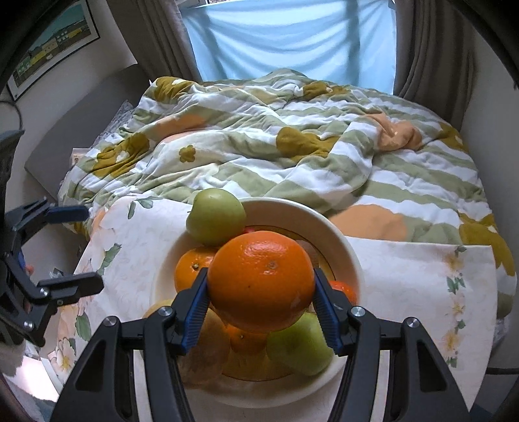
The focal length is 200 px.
To get the green apple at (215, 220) over to the bowl at (294, 220), would it have to go right or left in the image?
Answer:
Right.
Work out the camera-relative left/right, up/down and forward/back move that takes the large orange at (260, 276) to the spot where the bowl at (294, 220) is. Give it in inches. Roughly is fine.
Answer:
Right: 1 inch / up: 1 inch / forward: 4 inches.
to bring the large orange at (260, 276) to the green apple, closer to camera or farther from camera?
Answer:
Farther.
Is the width of the green apple shorter than 1 inch? Write 1 for yes and 0 for no.
Answer:
0
